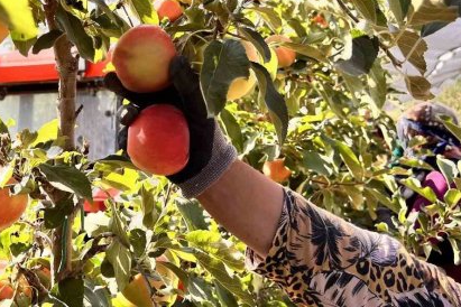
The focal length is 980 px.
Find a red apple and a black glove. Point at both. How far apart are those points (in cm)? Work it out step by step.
Red apple: pixel (159, 140), depth ≈ 98.2 cm
Black glove: pixel (199, 127), depth ≈ 102.9 cm
Offset in the image plane ≈ 4.4 cm
Depth offset = 102.9 - 98.2 = 4.7 cm
Distance = √(offset in the image plane² + depth offset²) = √(4.4² + 4.7²) = 6.4 cm
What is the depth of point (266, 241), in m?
1.12
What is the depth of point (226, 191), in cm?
108.5
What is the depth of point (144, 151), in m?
0.97
